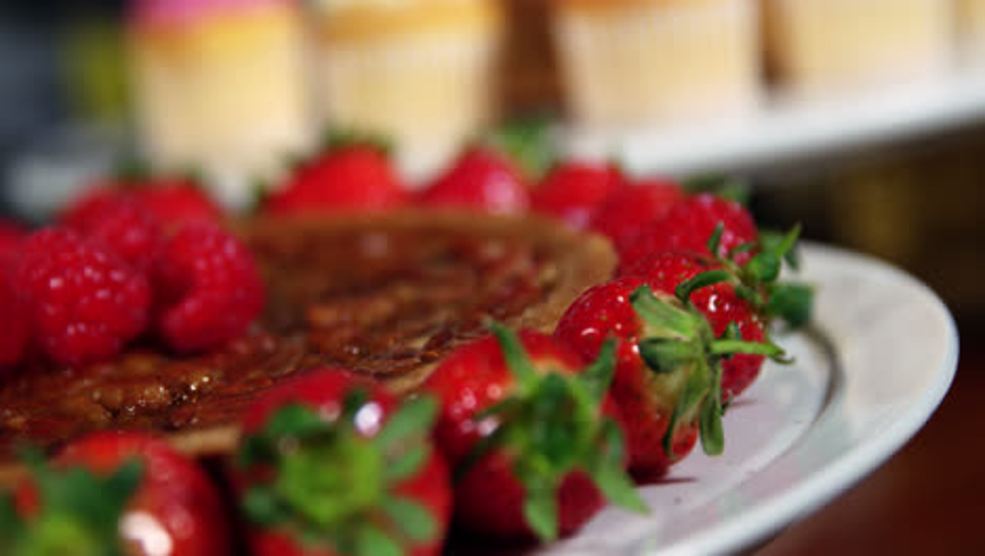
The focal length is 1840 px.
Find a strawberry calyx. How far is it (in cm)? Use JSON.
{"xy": [556, 432], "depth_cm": 25.1}
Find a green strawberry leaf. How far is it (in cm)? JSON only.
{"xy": [615, 472], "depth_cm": 25.2}
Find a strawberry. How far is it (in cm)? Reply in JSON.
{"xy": [657, 367], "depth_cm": 26.8}
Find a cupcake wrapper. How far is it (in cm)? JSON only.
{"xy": [411, 85], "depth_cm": 64.2}
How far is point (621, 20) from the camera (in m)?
0.59
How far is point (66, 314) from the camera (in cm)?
32.4
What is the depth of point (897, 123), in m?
0.54
